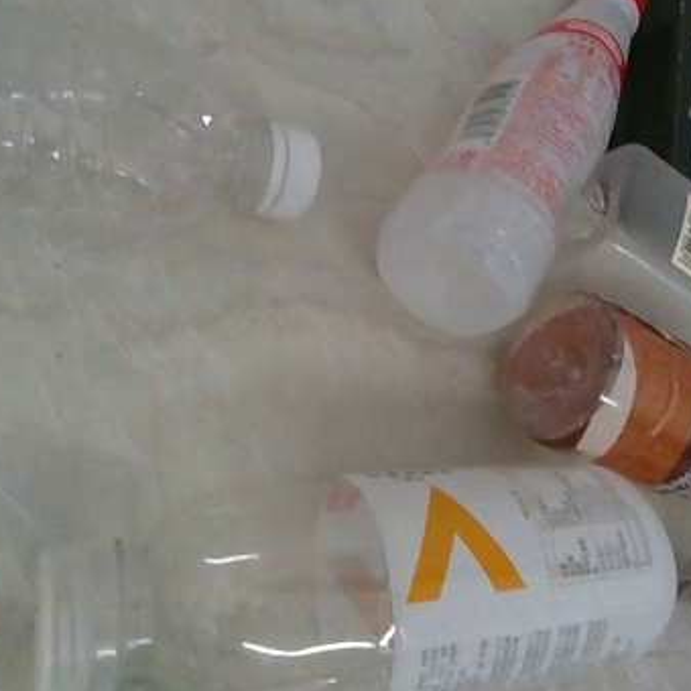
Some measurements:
Is there more horizontal room between the bottle near (x=466, y=240) and the left edge of the photo than between it and the right edge?
yes
To set a sponge in the same half of the image as the bottle near (x=466, y=240), should the robot put it in the right or left half?
right
